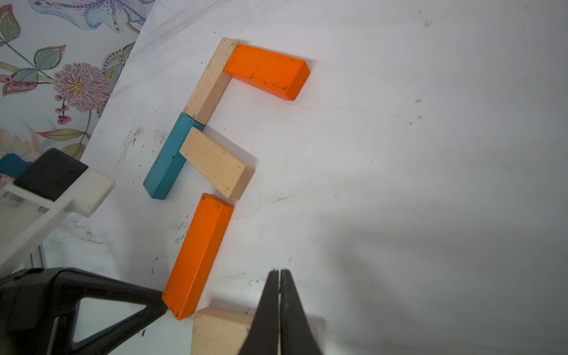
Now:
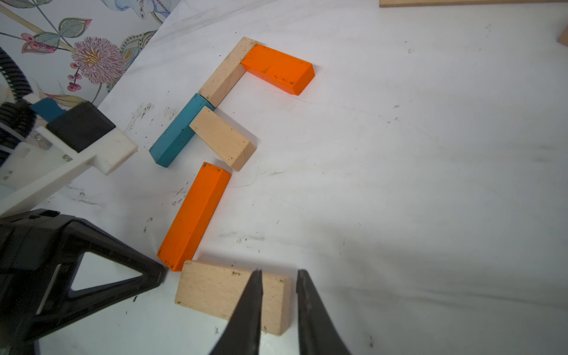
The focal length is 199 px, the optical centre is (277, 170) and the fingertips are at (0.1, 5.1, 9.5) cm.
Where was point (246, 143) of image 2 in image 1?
[241, 168]
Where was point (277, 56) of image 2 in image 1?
[263, 56]
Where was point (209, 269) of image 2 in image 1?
[222, 324]
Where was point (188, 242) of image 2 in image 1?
[191, 288]
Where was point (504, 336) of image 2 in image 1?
out of view
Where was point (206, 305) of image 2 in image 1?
out of view
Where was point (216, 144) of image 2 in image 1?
[209, 173]
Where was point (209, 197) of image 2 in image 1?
[210, 236]
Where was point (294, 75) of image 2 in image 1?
[286, 78]
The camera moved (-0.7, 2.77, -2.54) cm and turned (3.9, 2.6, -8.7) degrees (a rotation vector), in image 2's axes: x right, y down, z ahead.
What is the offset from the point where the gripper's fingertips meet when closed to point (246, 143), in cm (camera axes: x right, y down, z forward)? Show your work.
Same point in image 1: (241, 168)
Lens distortion: small
With the camera's turn undone = (241, 168) rotated by (-3.9, -2.6, 8.7) degrees = (231, 175)
Shift in y = 175 - 143 = 32 px
Pixels from centre = 175 - 170 = 5 px
Depth = (focal length * move down - pixels from centre * move ahead) / shift = (199 * 2.77 - 5 * (-2.54)) / 32 = (551.23 - (-12.7)) / 32 = 563.93 / 32 = 17.6 cm
Right of the camera ~ -2.7 cm
Down from the camera ~ -2.2 cm
Offset = (right, down, depth) - fingertips = (-2.7, -2.2, 17.6) - (0.1, 5.1, 9.5) = (-2.8, -7.3, 8.1) cm
Between the fingers? no
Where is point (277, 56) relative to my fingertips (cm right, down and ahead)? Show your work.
Same point in image 1: (263, 56)
Lens distortion: small, but non-square pixels can throw off triangulation
Depth by eye ~ 20.9 cm
Right of the camera ~ 0.0 cm
Down from the camera ~ -11.2 cm
Offset = (right, down, depth) - fingertips = (0.0, -11.2, 20.9) - (0.1, 5.1, 9.5) = (-0.1, -16.3, 11.4) cm
Between the fingers? no
